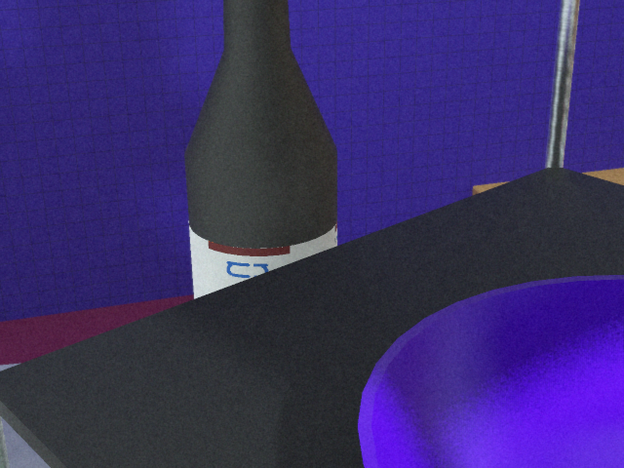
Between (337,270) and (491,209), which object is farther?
(491,209)

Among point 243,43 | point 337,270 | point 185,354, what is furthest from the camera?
point 243,43

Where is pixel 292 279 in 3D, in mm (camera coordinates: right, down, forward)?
(-7, 17, 336)

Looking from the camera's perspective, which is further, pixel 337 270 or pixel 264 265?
pixel 264 265

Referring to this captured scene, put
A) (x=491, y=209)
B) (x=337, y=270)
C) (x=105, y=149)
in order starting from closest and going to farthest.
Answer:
(x=337, y=270) → (x=491, y=209) → (x=105, y=149)

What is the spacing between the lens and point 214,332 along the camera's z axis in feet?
0.987

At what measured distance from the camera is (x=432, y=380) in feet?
0.776

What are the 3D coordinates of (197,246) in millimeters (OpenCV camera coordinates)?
(-57, 6, 458)

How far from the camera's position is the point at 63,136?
2.511 meters

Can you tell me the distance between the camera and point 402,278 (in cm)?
33.6

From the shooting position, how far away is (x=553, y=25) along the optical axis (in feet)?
9.211

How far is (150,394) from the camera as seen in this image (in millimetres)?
268

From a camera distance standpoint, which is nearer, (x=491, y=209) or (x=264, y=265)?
(x=491, y=209)

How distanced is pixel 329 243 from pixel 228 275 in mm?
53

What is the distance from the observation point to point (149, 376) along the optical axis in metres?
0.277

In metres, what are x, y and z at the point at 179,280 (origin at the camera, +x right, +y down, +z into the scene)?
(-0.397, 0.139, 2.775)

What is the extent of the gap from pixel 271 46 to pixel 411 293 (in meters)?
0.157

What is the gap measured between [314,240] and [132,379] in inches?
7.34

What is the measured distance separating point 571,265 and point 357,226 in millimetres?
2535

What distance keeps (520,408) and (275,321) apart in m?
0.093

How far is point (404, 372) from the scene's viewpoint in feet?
0.754

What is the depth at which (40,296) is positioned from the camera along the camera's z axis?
2.668m
